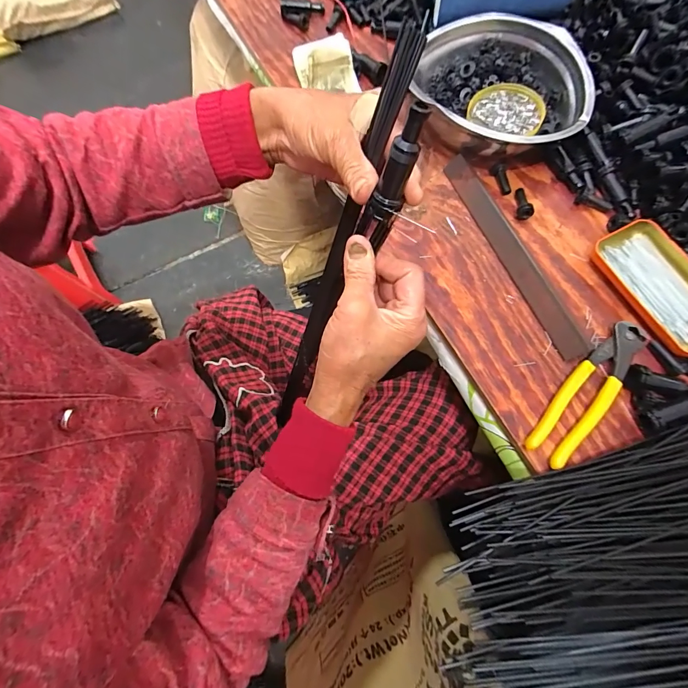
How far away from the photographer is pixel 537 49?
1.491 feet

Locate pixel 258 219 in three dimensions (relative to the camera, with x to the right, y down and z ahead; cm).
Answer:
(-27.2, -39.3, 116.3)

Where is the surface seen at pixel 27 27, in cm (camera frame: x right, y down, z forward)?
(-156.2, -156.2, 181.0)

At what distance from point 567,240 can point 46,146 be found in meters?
0.51

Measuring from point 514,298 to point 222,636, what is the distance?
0.39 m

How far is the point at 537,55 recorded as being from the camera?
45.6 centimetres

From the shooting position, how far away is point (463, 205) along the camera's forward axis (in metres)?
0.44

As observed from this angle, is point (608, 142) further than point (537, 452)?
Yes

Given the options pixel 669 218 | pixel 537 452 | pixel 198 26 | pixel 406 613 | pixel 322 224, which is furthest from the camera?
pixel 322 224

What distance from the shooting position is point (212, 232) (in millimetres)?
1398

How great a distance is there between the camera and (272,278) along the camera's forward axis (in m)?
1.31

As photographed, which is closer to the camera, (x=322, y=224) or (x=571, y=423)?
(x=571, y=423)

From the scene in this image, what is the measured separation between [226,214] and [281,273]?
34.4cm

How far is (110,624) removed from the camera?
0.17 metres

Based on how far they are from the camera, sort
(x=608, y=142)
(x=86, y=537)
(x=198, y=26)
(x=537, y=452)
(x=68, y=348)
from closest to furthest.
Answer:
(x=86, y=537) → (x=68, y=348) → (x=537, y=452) → (x=608, y=142) → (x=198, y=26)

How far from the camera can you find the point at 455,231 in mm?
429

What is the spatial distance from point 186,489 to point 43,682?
0.14 metres

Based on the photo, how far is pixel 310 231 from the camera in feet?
3.91

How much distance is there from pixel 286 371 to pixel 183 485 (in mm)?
279

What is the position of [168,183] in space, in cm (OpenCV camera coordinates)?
(-15.4, -14.1, 32.2)

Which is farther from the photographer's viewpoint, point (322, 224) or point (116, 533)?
point (322, 224)

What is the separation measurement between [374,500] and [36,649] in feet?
1.08

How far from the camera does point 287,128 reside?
0.28 metres
